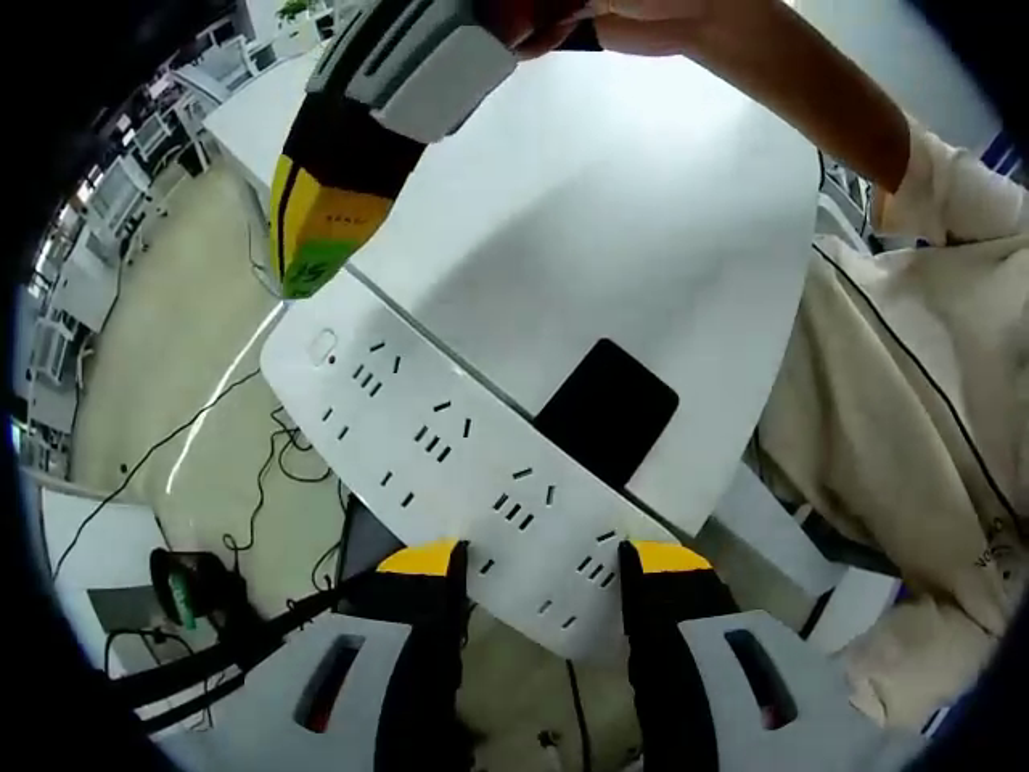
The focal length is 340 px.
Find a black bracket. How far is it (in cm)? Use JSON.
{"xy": [608, 410], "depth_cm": 15.0}
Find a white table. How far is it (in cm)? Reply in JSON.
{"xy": [611, 193], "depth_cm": 19.0}
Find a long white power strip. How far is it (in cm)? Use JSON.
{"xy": [459, 459], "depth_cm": 12.8}
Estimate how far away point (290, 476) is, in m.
0.797
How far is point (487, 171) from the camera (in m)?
0.190
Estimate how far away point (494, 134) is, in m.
0.204
